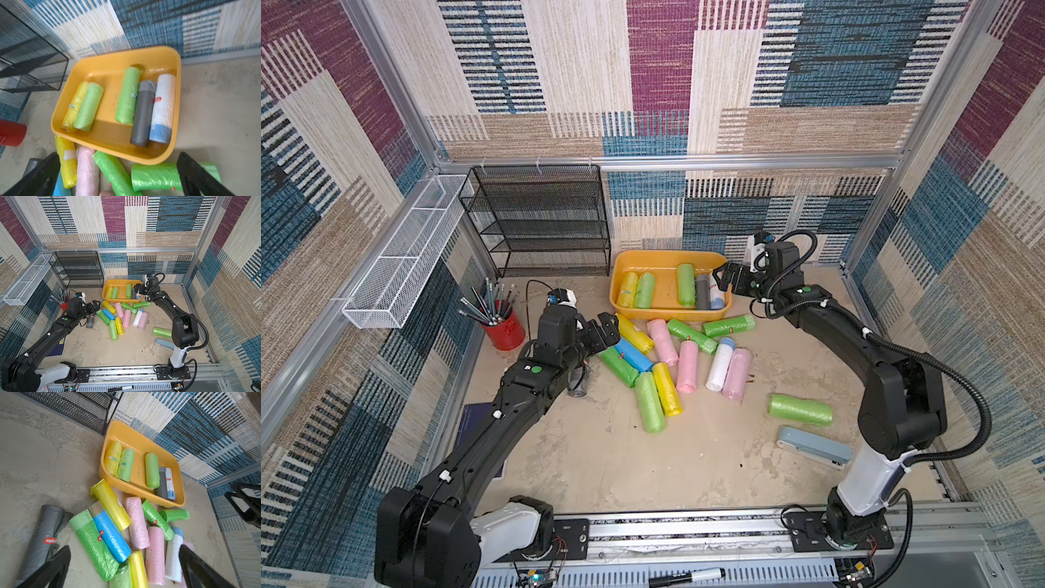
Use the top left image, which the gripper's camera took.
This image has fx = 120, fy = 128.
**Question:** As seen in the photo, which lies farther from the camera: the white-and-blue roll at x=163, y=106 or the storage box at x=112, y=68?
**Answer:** storage box

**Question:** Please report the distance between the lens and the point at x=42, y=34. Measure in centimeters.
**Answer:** 36.6

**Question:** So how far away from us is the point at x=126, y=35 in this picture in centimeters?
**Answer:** 33.4

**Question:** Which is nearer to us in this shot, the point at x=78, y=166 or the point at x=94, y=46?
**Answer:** point at x=78, y=166

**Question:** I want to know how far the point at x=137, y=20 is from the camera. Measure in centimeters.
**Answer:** 29.3

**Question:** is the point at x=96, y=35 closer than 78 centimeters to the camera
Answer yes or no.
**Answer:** yes

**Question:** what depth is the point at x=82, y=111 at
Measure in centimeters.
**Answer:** 34.4

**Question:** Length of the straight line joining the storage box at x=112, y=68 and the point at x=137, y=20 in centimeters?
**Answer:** 16.2

